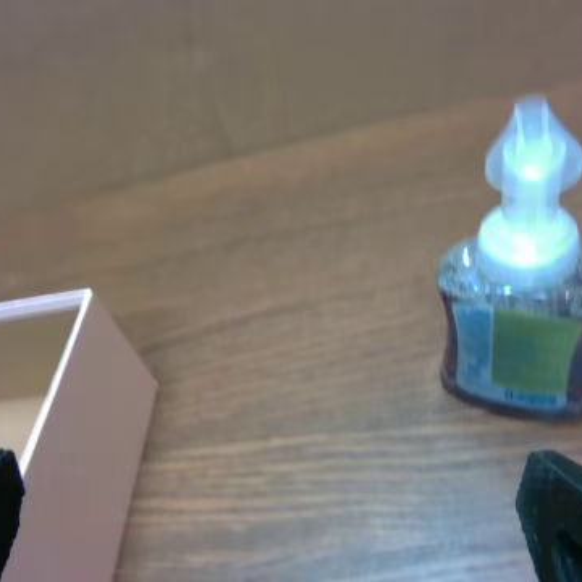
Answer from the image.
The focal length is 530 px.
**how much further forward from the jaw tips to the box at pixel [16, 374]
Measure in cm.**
26.3

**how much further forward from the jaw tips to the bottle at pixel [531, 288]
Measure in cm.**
14.2

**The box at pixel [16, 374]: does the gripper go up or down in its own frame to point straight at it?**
down

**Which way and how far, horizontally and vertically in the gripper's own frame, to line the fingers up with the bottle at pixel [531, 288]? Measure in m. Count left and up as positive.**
(-0.119, -0.026)

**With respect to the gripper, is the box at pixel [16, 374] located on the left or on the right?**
left

